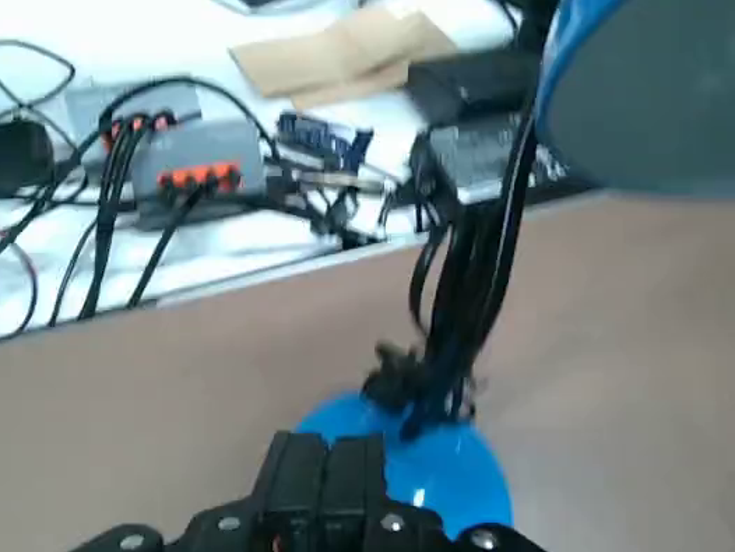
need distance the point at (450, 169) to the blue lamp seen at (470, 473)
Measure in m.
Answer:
Roughly 0.231 m in a straight line.
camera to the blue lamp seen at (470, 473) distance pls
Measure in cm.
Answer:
Around 31.3 cm.
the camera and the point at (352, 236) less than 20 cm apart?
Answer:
No.
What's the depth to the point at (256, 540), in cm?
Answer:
The depth is 9.9 cm.
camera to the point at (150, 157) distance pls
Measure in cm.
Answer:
The depth is 37.0 cm.
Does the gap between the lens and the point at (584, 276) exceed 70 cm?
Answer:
No.
